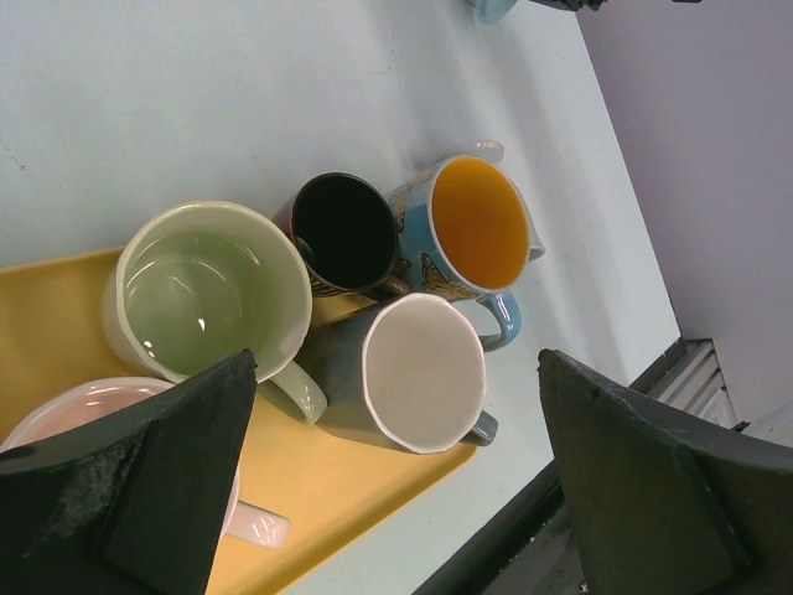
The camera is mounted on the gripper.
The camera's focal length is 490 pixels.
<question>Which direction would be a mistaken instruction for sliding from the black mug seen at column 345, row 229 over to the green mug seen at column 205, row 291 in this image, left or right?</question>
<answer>Right.</answer>
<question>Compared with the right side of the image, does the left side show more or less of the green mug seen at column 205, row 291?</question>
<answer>More.</answer>
